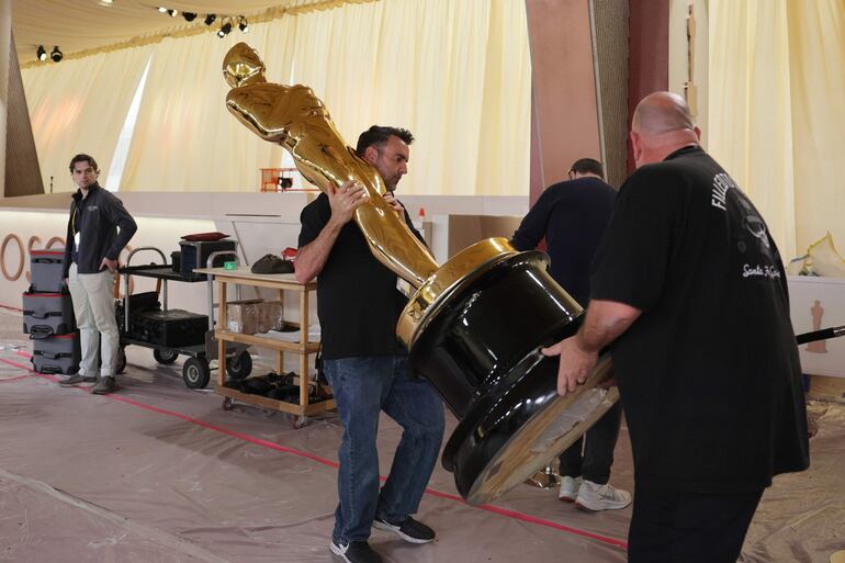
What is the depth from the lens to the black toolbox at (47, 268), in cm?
572.3
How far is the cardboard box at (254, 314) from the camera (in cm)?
488.3
